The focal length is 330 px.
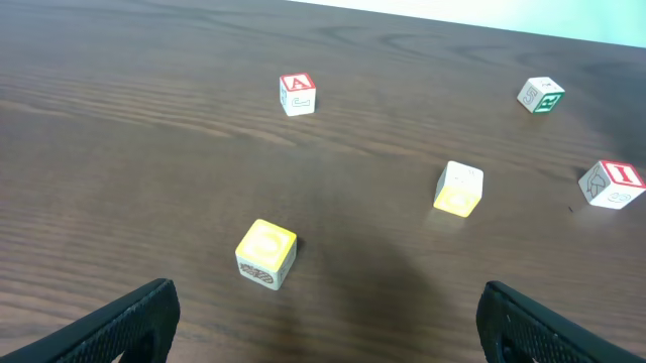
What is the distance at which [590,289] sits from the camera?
242 mm

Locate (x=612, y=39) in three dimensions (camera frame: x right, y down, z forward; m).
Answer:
(0.492, -0.245, 0.557)

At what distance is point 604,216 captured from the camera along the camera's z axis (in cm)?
29.2

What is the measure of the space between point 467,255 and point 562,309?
0.233 ft

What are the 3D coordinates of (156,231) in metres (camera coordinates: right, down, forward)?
(-0.125, 0.036, 0.241)

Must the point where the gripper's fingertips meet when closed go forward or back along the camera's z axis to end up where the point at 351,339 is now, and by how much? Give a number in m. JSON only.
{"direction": "forward", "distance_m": 0.109}

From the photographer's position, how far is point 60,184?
0.26 m

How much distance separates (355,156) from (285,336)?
6.73 inches

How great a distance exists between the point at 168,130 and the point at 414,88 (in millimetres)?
282

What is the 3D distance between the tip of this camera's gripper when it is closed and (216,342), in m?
0.14

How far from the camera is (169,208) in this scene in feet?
0.84

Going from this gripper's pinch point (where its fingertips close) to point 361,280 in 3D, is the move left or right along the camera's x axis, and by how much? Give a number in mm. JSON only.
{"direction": "right", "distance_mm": 27}

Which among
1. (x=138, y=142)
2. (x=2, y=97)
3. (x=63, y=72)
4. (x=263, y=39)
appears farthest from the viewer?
(x=263, y=39)

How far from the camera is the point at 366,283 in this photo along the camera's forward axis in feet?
0.75

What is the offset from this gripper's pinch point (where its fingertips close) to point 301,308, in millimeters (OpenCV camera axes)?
(-15, 49, 120)

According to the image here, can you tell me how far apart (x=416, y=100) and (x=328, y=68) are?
117 mm

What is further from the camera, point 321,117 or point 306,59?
point 306,59

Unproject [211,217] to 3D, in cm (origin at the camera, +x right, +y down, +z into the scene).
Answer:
(-8.8, 2.7, 25.4)

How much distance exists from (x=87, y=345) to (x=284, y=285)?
168 mm

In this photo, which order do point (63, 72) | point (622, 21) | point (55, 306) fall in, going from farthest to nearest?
point (622, 21)
point (63, 72)
point (55, 306)

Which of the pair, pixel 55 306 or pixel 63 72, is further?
pixel 63 72

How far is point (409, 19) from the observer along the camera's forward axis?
53.4 cm

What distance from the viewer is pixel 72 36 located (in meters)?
0.41

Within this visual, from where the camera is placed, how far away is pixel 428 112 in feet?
1.21

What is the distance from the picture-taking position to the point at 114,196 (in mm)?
258

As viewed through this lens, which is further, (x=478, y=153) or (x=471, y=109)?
(x=471, y=109)

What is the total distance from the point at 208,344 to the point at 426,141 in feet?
0.86
